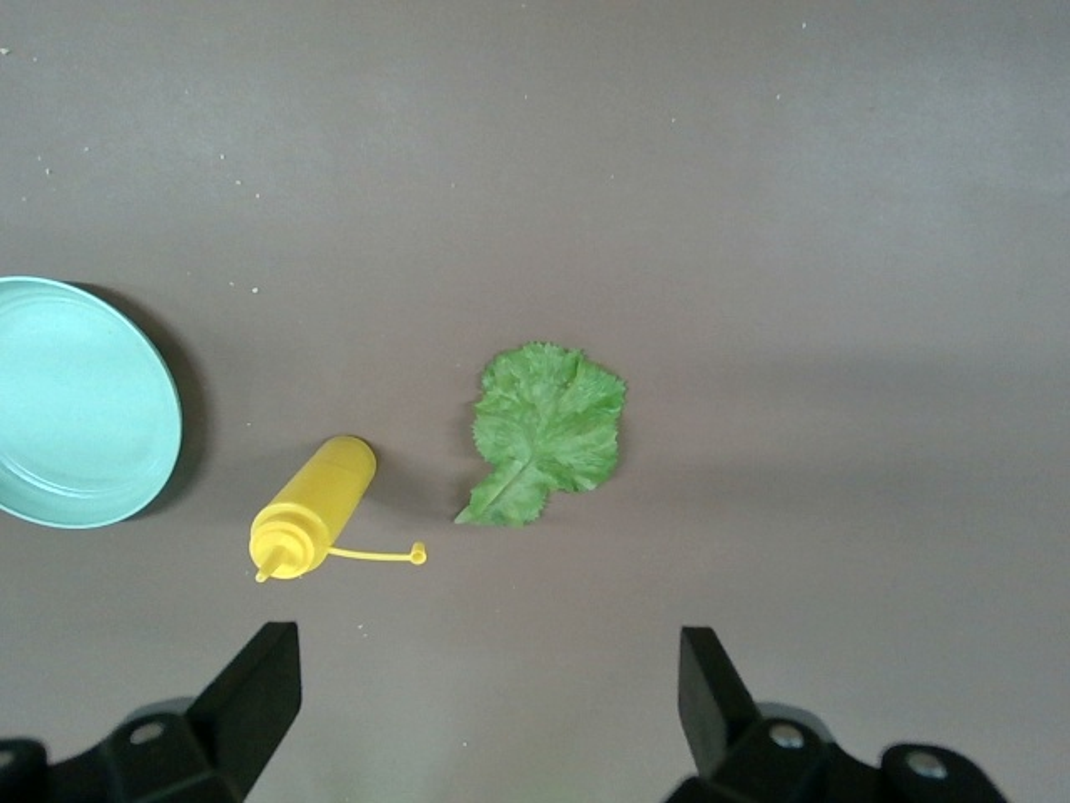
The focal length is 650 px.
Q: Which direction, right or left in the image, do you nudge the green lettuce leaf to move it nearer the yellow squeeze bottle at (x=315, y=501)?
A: left
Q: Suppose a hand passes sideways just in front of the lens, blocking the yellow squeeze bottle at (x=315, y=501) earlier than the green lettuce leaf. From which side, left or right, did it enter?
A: left
